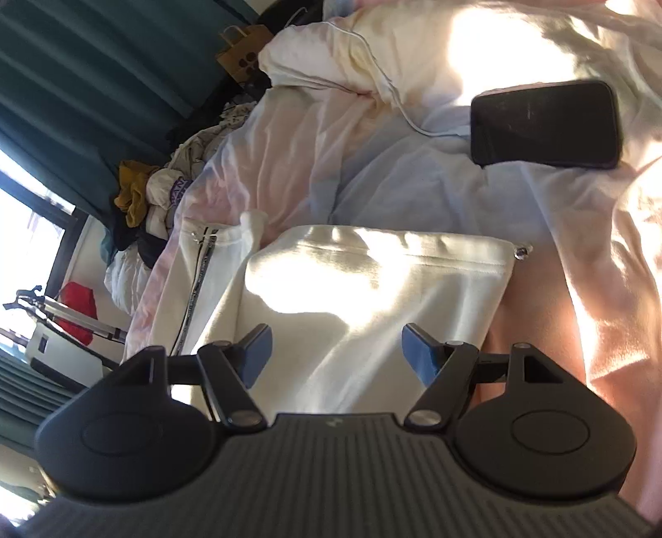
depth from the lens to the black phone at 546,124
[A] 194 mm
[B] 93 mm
[A] 194 mm
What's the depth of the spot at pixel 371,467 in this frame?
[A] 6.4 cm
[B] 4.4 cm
[B] 4.4 cm
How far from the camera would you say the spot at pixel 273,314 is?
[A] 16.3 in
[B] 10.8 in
[B] 10.8 in
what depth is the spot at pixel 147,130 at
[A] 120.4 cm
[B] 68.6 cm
[A] 120.4 cm
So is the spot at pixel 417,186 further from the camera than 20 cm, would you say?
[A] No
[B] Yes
[B] Yes
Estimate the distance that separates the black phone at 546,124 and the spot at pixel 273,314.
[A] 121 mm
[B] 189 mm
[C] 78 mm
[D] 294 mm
[D] 294 mm
